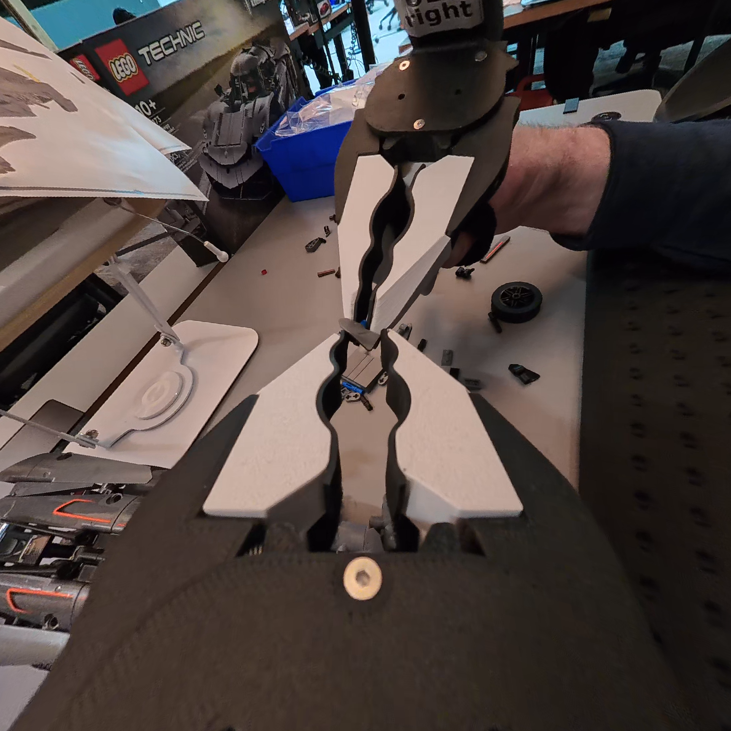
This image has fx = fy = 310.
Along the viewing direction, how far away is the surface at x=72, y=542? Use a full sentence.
In this image, the depth of the surface at x=72, y=542 is roughly 18.5 centimetres.

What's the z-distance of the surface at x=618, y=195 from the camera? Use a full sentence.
The estimated depth of the surface at x=618, y=195 from the camera is 21.5 centimetres.

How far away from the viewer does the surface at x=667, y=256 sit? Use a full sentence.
The z-distance from the camera to the surface at x=667, y=256 is 24.2 centimetres.

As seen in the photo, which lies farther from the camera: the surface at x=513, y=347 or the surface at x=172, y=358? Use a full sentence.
Seen from the camera, of the surface at x=513, y=347 and the surface at x=172, y=358 the further one is the surface at x=172, y=358.

